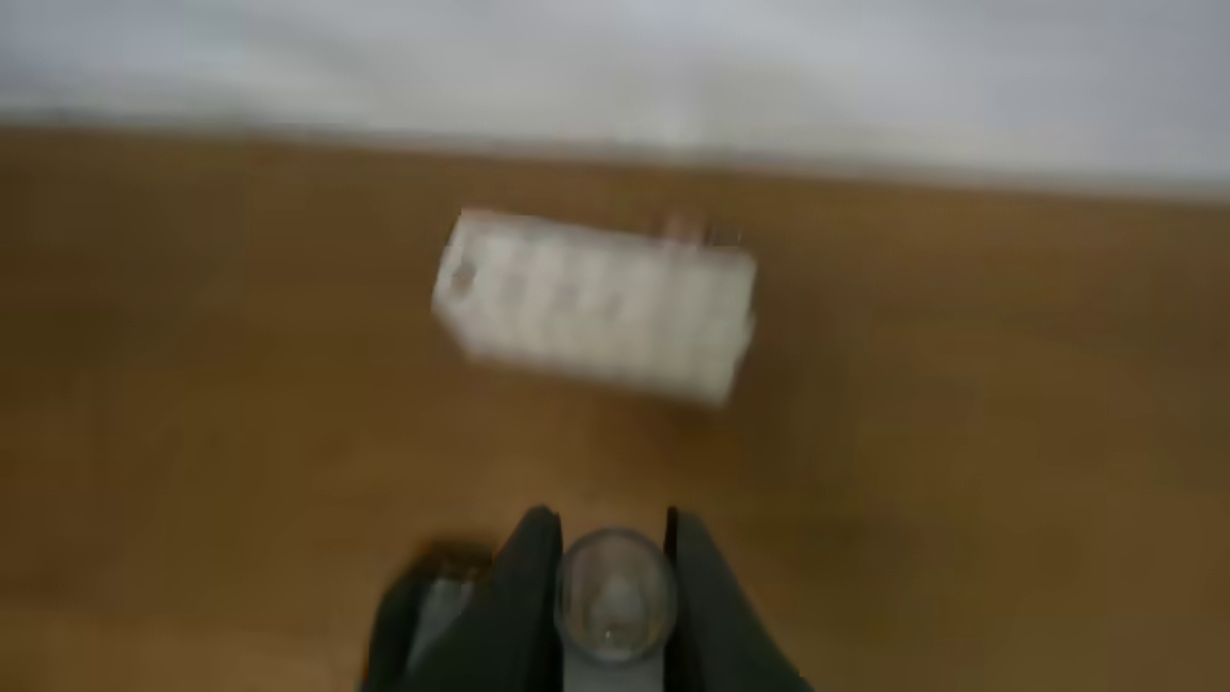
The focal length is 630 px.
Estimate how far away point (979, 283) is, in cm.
44.2
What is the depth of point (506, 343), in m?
0.41
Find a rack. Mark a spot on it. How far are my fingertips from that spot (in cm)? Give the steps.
Where the fingertips would meet: pixel (613, 545), depth ≈ 9.9 cm
Rack: pixel (598, 306), depth ≈ 35.4 cm
Ahead = object depth - fingertip depth = 35.4 - 9.9 = 25.5 cm
Right of the fingertips ≈ -0.8 cm
Down from the fingertips ≈ -5.6 cm
Straight-line distance = √(ahead² + right² + down²) = √(25.5² + (-0.8)² + (-5.6)²) = 26.1 cm
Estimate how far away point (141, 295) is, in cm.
47.9
